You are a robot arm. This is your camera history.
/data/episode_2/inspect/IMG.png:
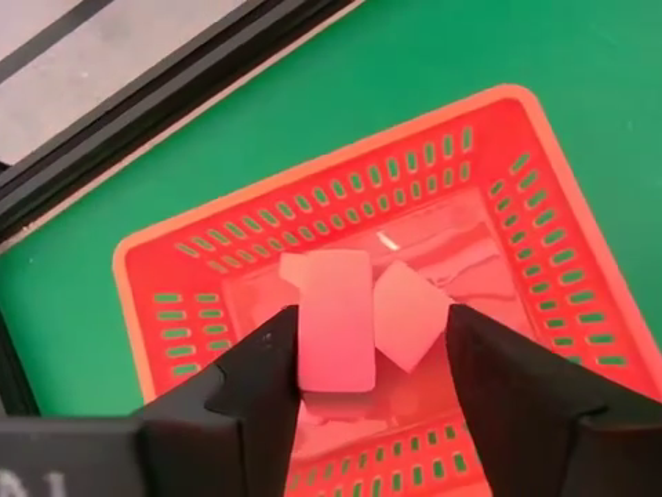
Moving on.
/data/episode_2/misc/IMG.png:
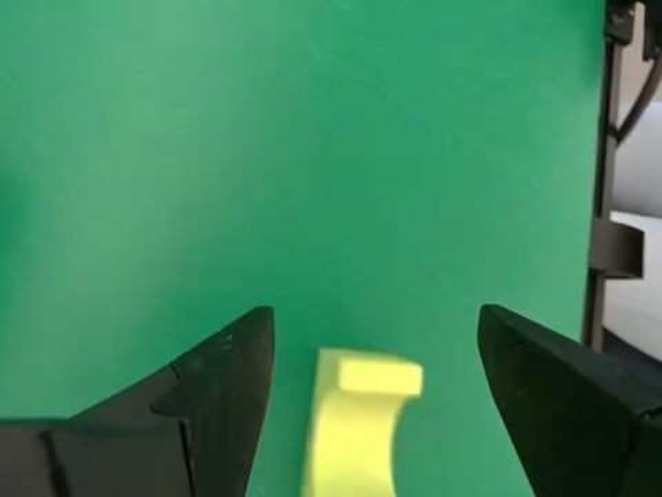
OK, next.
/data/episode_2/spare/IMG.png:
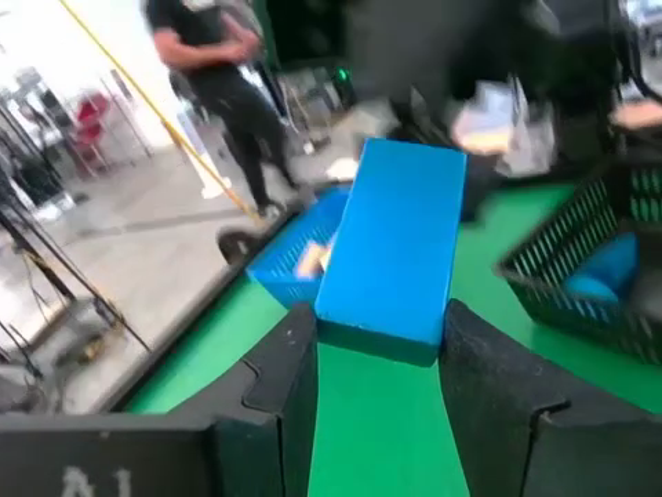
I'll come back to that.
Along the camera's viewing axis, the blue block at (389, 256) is 11.3cm out.
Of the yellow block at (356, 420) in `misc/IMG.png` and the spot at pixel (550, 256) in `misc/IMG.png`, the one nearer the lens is the yellow block at (356, 420) in `misc/IMG.png`.
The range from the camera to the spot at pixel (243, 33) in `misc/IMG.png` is 17.9cm.
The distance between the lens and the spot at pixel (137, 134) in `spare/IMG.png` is 553.9cm.
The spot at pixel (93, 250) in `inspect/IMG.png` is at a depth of 22.8cm.
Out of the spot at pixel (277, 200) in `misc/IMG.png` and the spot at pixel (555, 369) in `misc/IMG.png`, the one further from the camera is the spot at pixel (277, 200) in `misc/IMG.png`.
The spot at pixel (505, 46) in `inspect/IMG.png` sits 20.3cm from the camera.
